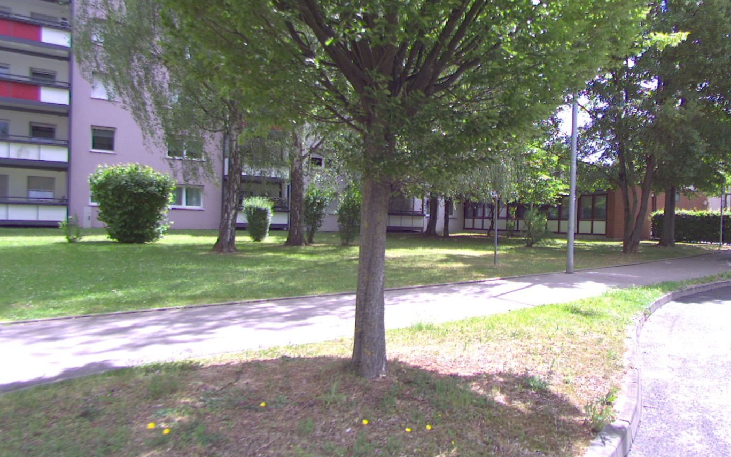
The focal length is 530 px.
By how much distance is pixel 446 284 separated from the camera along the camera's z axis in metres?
10.8

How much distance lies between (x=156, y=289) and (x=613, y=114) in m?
13.5

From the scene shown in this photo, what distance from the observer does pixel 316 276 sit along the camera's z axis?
11135 millimetres

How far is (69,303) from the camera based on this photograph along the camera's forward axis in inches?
322

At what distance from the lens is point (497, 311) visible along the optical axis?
7988 mm

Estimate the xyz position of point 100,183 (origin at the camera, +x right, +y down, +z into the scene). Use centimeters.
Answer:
(-942, -156, 1969)

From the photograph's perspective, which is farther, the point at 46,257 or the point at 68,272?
the point at 46,257

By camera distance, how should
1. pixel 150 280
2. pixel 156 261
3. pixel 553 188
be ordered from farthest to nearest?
pixel 553 188, pixel 156 261, pixel 150 280

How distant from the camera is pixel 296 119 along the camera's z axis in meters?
4.49

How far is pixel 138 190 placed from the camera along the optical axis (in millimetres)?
19406

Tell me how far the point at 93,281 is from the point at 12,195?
895 inches

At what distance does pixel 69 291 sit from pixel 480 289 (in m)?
7.15

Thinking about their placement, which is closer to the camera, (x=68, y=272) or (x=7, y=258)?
(x=68, y=272)

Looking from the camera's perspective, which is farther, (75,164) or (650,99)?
(75,164)

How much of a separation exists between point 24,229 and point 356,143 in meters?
27.1

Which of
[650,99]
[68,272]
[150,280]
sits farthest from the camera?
[650,99]

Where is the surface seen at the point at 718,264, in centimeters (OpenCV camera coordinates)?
(1084, 108, 1553)

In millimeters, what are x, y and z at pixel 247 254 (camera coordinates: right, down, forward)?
(-3448, 747, 16002)

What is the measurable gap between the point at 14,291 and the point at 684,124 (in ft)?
55.8

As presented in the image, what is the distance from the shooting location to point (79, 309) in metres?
7.70

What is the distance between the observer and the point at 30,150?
2666 cm

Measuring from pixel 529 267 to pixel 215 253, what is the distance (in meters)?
9.03

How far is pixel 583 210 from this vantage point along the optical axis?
31.6 metres
